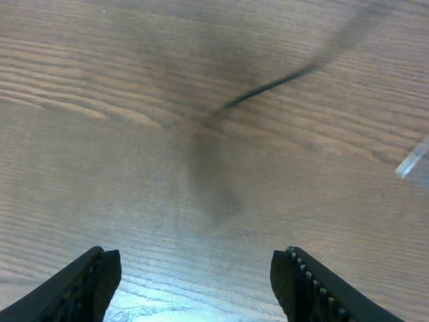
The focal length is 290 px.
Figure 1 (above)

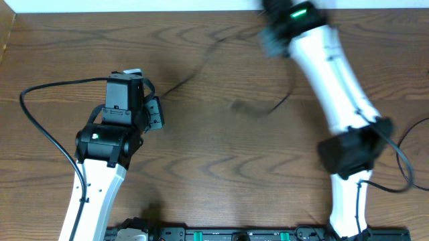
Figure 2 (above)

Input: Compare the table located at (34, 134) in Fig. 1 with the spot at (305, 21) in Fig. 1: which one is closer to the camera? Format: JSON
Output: {"answer": "table located at (34, 134) in Fig. 1"}
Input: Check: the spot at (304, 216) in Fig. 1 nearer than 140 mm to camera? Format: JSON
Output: {"answer": false}
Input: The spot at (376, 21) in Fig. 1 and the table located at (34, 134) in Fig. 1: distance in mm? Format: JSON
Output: {"answer_mm": 436}
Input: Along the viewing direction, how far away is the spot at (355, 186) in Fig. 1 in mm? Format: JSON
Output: {"answer_mm": 332}
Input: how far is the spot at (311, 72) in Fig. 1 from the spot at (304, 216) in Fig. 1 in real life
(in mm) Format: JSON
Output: {"answer_mm": 171}
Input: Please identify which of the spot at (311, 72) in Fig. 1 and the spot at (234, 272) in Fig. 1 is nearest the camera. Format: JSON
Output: {"answer": "spot at (234, 272) in Fig. 1"}
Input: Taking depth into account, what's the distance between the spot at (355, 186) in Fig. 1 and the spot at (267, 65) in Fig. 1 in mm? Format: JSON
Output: {"answer_mm": 172}
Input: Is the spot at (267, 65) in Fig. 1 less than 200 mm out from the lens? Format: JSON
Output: {"answer": false}
